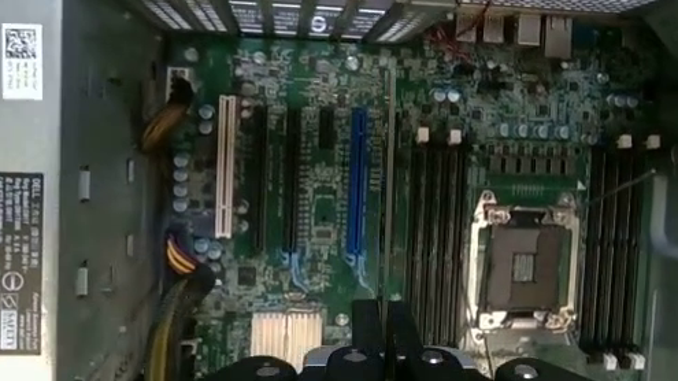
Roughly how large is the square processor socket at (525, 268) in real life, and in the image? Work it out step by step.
Real size ~ 5.6 cm
Edge pixels: (521, 311), (530, 228)
Size in pixels = sqrt((530 - 521)**2 + (311 - 228)**2) = 83 px
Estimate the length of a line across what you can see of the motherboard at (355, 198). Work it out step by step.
Real size ~ 27.3 cm
Edge pixels: (173, 193), (590, 205)
Size in pixels = sqrt((590 - 173)**2 + (205 - 193)**2) = 417 px
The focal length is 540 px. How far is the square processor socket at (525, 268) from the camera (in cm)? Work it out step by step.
Distance from the camera = focal length * real size / size in pixels = 540 * 5.6 / 83 = 36.4 cm
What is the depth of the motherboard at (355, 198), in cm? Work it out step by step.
Distance from the camera = focal length * real size / size in pixels = 540 * 27.3 / 417 = 35.4 cm
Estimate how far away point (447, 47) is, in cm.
34.2
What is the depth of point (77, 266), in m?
0.207
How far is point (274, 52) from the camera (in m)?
0.339
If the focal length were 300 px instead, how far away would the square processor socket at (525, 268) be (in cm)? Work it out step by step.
Distance from the camera = focal length * real size / size in pixels = 300 * 5.6 / 83 = 20.2 cm
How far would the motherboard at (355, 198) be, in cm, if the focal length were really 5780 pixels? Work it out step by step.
Distance from the camera = focal length * real size / size in pixels = 5780 * 27.3 / 417 = 378.4 cm
